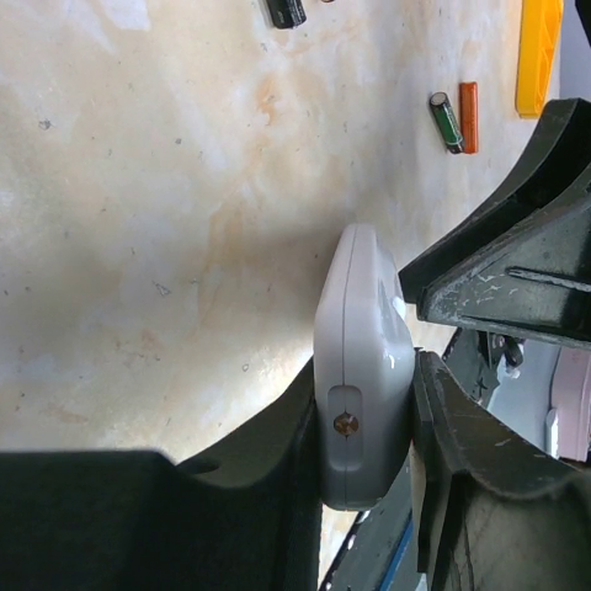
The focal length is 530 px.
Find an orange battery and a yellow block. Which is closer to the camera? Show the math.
Orange battery: at (469, 89), depth ≈ 32.6 cm
Yellow block: at (538, 49), depth ≈ 44.2 cm
Depths: 32.6 < 44.2
Closer: orange battery
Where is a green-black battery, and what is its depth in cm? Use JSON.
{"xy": [441, 107], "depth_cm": 29.1}
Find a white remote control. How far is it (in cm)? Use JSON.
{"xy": [361, 335], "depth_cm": 10.4}
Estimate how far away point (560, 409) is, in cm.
85.5
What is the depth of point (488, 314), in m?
0.201
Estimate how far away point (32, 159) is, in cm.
11.0
